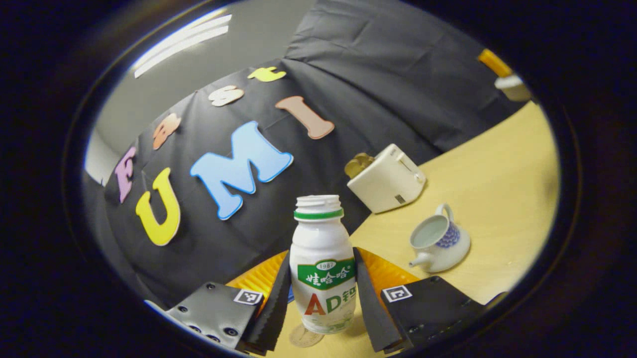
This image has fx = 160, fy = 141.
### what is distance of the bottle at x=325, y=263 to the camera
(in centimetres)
around 9.7cm

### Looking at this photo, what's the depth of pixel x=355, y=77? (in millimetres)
around 568mm

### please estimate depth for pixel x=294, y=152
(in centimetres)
around 61.2cm

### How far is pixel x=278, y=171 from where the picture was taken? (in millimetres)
around 573mm

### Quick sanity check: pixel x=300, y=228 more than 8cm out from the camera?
yes

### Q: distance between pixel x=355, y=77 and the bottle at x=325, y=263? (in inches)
around 30.9in

